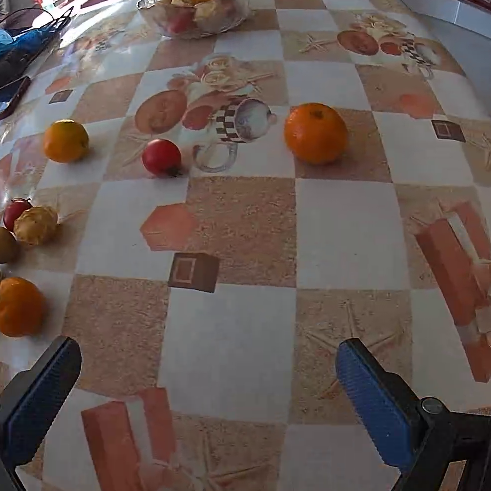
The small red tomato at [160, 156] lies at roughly 0.173 m from the camera.
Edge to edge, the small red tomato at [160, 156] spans 0.024 m.
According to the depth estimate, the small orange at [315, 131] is 0.149 m from the camera.
